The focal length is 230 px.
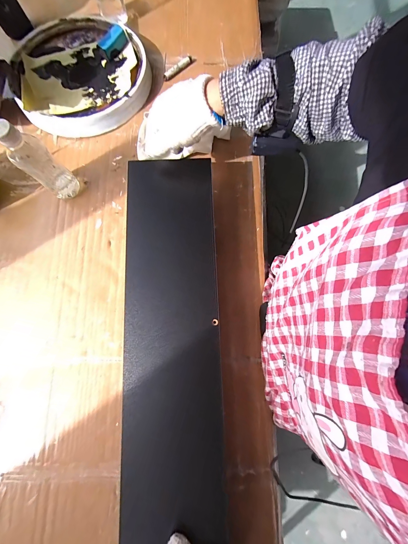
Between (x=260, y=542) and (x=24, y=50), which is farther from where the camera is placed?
(x=24, y=50)

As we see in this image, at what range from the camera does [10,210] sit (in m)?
0.47

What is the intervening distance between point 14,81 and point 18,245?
14.13 inches

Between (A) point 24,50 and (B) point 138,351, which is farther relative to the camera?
(A) point 24,50

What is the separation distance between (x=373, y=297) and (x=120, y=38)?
28.52 inches

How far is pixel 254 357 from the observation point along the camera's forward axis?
43.3cm

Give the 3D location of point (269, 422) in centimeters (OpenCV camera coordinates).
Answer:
(11.6, 26.8, 41.8)

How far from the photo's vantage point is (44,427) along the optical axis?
414mm

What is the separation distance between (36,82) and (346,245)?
693mm

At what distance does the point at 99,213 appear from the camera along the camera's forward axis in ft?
1.57

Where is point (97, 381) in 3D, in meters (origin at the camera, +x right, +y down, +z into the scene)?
(-0.192, 0.197, 0.423)

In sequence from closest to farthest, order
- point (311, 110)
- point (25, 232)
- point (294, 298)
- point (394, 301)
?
point (394, 301) → point (294, 298) → point (311, 110) → point (25, 232)

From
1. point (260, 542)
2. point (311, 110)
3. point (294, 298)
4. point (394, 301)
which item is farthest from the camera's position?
point (260, 542)

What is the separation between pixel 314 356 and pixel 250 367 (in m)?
0.27

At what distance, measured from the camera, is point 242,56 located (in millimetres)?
575

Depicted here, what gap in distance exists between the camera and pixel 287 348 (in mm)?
277

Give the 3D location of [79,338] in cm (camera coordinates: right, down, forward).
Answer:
(-23.3, 12.4, 43.9)

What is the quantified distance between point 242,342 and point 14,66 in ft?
2.52

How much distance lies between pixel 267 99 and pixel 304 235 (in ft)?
0.59

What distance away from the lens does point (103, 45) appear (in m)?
0.51

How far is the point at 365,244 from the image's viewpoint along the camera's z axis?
0.521 feet

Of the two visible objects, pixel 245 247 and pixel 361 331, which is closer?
pixel 361 331

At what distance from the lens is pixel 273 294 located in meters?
0.32
